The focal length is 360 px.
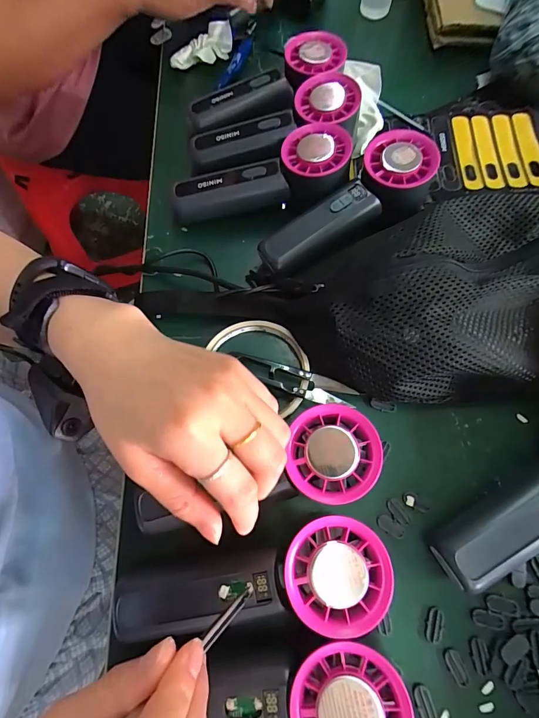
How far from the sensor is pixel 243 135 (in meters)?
0.33

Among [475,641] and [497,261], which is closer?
[475,641]

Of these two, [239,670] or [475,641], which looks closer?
[239,670]

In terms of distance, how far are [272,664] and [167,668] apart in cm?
8.4

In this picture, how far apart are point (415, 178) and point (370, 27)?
33.5 cm

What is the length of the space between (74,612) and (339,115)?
1.491ft

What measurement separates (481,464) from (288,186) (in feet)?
0.88

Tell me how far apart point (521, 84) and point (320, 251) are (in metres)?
0.29

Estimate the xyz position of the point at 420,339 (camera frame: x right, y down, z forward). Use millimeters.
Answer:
(100, -13, 241)

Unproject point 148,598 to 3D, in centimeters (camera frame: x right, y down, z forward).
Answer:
(-7.0, 13.8, 21.0)

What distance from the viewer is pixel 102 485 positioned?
1.050 ft

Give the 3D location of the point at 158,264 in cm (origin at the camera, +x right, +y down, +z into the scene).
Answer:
(-9.6, -8.2, 31.5)

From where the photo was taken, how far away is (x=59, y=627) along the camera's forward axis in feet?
0.88

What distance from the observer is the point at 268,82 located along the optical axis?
347 millimetres

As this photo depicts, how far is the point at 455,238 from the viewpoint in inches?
10.48

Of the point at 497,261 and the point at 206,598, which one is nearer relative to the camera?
the point at 206,598

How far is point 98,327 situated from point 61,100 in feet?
1.95

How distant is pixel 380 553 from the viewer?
0.657 ft

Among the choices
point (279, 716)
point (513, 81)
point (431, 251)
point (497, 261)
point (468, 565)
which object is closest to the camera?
point (279, 716)

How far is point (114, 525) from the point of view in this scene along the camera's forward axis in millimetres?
313

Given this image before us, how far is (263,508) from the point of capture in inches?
9.36

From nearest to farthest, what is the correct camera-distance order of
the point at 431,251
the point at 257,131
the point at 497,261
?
the point at 431,251 → the point at 497,261 → the point at 257,131

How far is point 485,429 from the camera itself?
0.27 m
